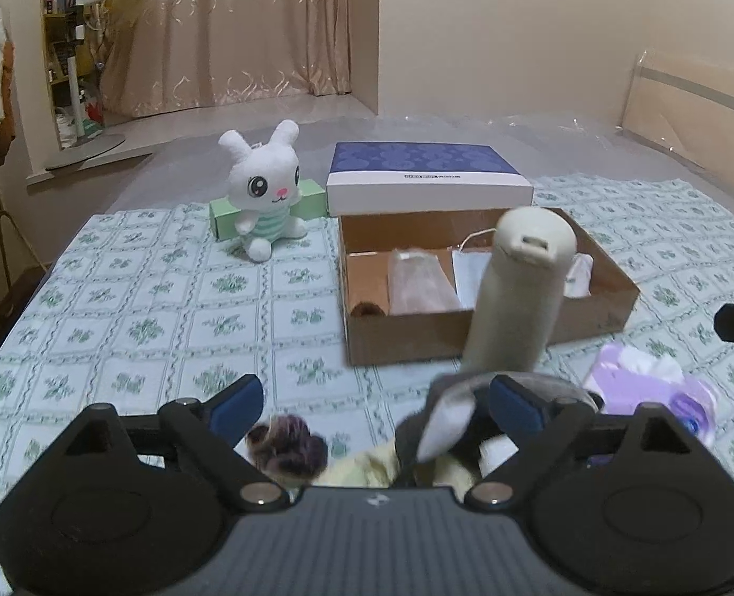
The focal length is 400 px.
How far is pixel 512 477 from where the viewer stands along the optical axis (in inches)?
2.46

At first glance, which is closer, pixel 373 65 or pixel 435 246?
pixel 435 246

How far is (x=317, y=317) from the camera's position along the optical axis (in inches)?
17.70

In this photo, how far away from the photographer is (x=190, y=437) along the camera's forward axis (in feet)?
0.245

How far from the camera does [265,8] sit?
156.6 cm

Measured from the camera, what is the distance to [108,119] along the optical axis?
168.5 centimetres

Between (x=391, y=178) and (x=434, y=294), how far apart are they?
0.282 metres

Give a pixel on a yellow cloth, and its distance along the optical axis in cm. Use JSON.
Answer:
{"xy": [367, 470], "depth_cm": 28.4}

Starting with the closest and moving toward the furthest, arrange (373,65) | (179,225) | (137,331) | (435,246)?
(137,331)
(435,246)
(179,225)
(373,65)

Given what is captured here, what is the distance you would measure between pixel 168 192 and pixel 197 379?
1.841 feet

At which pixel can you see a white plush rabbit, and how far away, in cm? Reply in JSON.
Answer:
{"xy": [266, 192], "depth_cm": 50.3}

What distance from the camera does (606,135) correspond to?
1268 mm

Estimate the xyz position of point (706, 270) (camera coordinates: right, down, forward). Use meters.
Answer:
(0.606, -0.042, 0.509)

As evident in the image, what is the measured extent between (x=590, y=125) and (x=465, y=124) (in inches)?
26.41

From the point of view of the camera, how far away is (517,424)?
0.359ft

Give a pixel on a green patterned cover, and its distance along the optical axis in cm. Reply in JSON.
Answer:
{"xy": [150, 319], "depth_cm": 43.3}

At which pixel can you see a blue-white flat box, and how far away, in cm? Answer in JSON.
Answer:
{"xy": [425, 177], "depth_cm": 64.7}

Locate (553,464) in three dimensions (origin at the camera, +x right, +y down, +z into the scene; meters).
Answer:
(0.035, 0.032, 0.065)

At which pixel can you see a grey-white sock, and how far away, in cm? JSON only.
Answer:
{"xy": [446, 415], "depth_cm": 21.5}

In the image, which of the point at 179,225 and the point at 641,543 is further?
the point at 179,225

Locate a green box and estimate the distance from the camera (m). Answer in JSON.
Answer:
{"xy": [224, 216], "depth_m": 0.579}

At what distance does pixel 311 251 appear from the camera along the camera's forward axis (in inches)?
22.40

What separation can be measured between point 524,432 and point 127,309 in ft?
1.623
